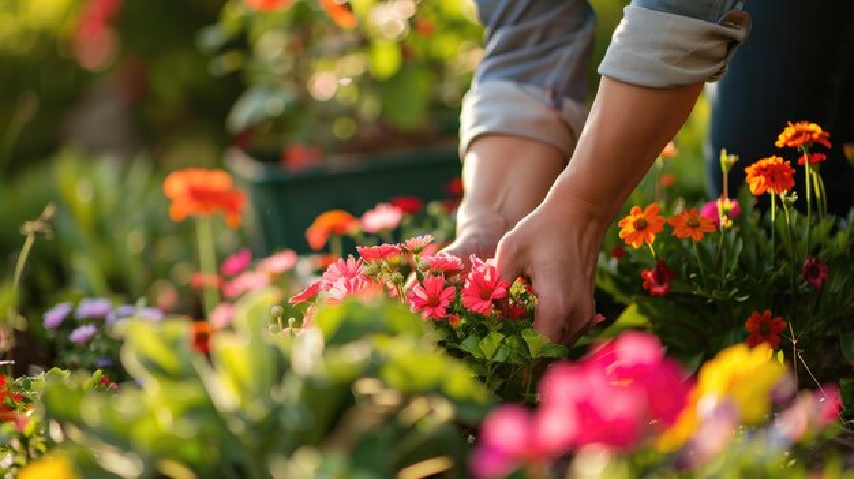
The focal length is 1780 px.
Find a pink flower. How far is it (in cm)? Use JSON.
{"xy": [617, 392], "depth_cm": 106.2}
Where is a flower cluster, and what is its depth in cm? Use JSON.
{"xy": [92, 332], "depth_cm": 172.6}
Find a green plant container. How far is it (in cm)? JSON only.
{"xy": [334, 189], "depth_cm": 242.4}
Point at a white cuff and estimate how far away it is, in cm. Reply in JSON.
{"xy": [671, 48], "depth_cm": 137.6}
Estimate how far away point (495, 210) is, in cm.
157.8
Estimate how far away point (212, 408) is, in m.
1.12
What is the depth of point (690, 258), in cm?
157.9
